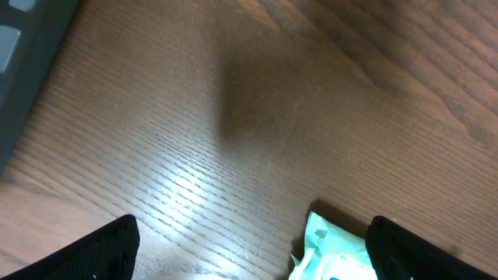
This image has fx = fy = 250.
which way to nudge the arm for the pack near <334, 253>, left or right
right
